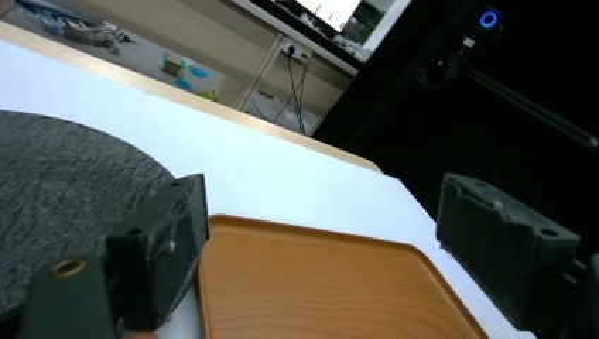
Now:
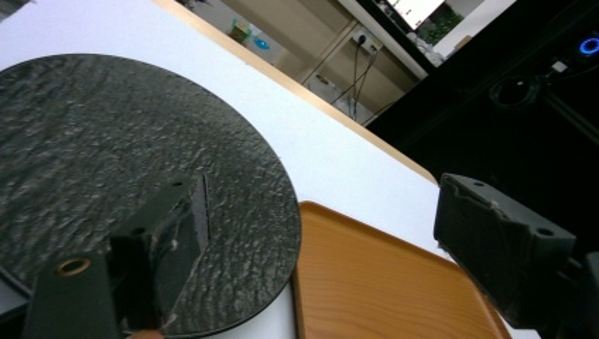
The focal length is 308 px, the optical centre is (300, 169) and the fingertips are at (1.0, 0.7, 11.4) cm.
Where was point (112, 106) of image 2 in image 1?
out of view
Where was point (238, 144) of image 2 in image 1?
[127, 173]
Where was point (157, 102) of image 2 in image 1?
[18, 148]
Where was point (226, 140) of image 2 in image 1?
[113, 171]
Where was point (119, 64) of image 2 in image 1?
out of view
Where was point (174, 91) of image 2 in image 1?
[42, 133]
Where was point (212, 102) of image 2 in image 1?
[92, 136]
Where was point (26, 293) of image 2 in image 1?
out of view
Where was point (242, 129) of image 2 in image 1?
[131, 157]
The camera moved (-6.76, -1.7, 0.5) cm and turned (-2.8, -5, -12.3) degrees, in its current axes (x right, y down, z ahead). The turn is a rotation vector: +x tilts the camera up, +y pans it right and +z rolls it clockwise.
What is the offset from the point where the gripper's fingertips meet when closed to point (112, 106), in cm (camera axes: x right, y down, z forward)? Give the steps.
Match in image 1: out of view, so can't triangulate
Depth ≈ 20.7 cm
Right of the camera ≈ -12.8 cm
Down from the camera ≈ -4.3 cm
From the fingertips = (right, down, depth) - fingertips = (-12.8, -4.3, 20.7) - (1.0, 0.7, 11.4) = (-13.8, -5.0, 9.3) cm
If I closed now, would that point be between the fingertips? no
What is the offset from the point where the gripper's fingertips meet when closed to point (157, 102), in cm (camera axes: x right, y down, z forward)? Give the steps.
Match in image 1: (18, 148)
Lens distortion: small
Corrected for the turn = (18, 148) rotated by (2.8, 5, 12.3) degrees = (73, 82)
Parallax in x = 73 - 157 = -84 px
Pixels from centre = 73 - 300 = -227 px
Depth = (focal length · move right - pixels from centre · move ahead) / parallax = (308 · (-6.76) - (-227) · 0.5) / (-84) = (-2082.08 - (-113.5)) / (-84) = -1968.58 / (-84) = 23.4 cm
Right of the camera = (x - centre x) · depth / focal length = (157 - 300) · 23.4 / 308 = -10.9 cm
Down from the camera = (y - centre y) · depth / focal length = (102 - 169) · 23.4 / 308 = -5.1 cm
From the fingertips = (right, down, depth) - fingertips = (-10.9, -5.1, 23.4) - (1.0, 0.7, 11.4) = (-11.9, -5.8, 12.0) cm
If I closed now, would that point be between the fingertips? no
